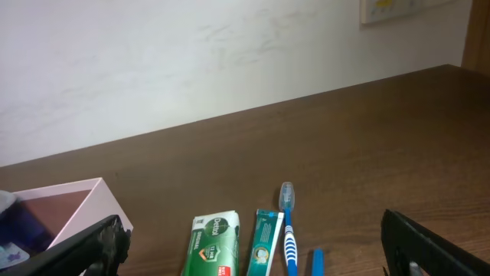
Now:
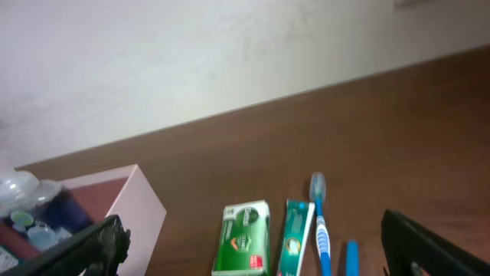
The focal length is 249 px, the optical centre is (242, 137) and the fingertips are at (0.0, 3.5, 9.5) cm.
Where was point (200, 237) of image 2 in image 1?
[168, 248]
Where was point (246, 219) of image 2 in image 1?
[216, 230]
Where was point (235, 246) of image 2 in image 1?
[204, 257]
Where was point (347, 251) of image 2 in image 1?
[314, 259]
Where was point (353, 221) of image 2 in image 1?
[319, 229]
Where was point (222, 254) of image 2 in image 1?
[190, 266]
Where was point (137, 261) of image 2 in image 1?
out of view
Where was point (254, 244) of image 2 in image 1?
[223, 254]
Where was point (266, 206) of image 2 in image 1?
[236, 216]
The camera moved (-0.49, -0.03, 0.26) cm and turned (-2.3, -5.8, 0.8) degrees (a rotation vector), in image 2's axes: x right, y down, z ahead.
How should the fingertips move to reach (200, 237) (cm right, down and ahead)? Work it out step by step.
Same point in image 1: (168, 248)
Lens distortion: small
Corrected for the turn = (168, 248) rotated by (2.3, 5.8, -0.8) degrees = (197, 235)
Parallax in x = 197 − 200 = -3 px, too small to triangulate
Estimated depth ≈ 31.5 cm
Right of the camera = (x − centre x) × depth / focal length = (200 − 242) × 31.5 / 249 = -5.3 cm
Down from the camera = (y − centre y) × depth / focal length = (237 − 137) × 31.5 / 249 = 12.7 cm
Offset = (right, down, depth) − fingertips = (-5.3, 12.7, 31.5) − (0.0, 3.5, 9.5) = (-5.3, 9.2, 22.0) cm
If I closed now, would that point be between the fingertips? no
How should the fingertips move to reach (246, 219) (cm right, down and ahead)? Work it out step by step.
Same point in image 1: (216, 230)
Lens distortion: small
Corrected for the turn = (216, 230) rotated by (2.3, 5.8, -0.8) degrees = (243, 218)
Parallax in x = 243 − 246 = -3 px, too small to triangulate
Estimated depth ≈ 27.8 cm
Right of the camera = (x − centre x) × depth / focal length = (246 − 242) × 27.8 / 249 = 0.4 cm
Down from the camera = (y − centre y) × depth / focal length = (219 − 137) × 27.8 / 249 = 9.2 cm
Offset = (right, down, depth) − fingertips = (0.4, 9.2, 27.8) − (0.0, 3.5, 9.5) = (0.4, 5.7, 18.3) cm
If I closed now, would that point be between the fingertips? no
